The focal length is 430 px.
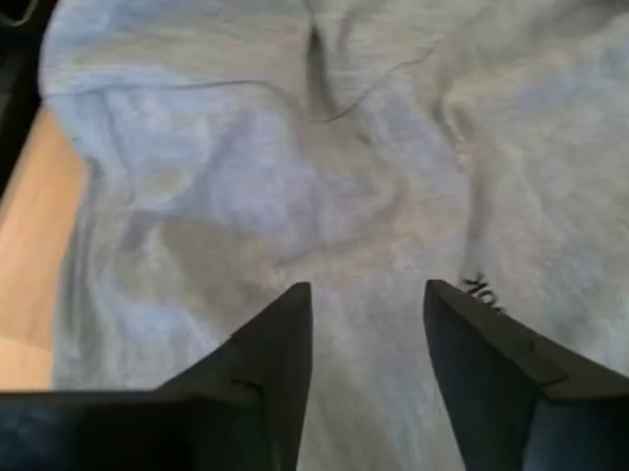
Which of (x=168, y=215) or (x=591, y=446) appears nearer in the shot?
(x=591, y=446)

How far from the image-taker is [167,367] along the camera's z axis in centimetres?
13.6

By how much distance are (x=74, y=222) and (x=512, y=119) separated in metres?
0.165

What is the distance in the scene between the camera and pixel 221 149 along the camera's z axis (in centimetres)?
13.6

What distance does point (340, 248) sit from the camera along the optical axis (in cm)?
15.0

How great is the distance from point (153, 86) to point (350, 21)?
7.3 cm

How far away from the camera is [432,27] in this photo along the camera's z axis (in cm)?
16.0

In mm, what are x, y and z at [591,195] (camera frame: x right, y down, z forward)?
(99, -14, 149)

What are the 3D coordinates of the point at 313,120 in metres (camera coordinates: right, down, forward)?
(0.000, -0.040, 0.150)

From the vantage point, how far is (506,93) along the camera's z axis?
0.510 ft

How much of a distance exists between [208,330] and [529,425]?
0.326 ft

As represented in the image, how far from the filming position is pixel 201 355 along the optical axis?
134 mm

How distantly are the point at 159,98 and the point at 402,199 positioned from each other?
0.284ft

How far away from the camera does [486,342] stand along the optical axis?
7.1 centimetres

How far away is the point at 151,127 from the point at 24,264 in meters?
0.074

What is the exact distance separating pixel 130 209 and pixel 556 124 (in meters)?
0.157

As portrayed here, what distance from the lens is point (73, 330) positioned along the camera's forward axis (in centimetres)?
14.5

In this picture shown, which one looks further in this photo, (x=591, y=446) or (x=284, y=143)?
(x=284, y=143)

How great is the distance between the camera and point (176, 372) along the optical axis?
135 mm

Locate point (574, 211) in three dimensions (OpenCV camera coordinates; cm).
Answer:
(9.3, -0.9, 14.9)
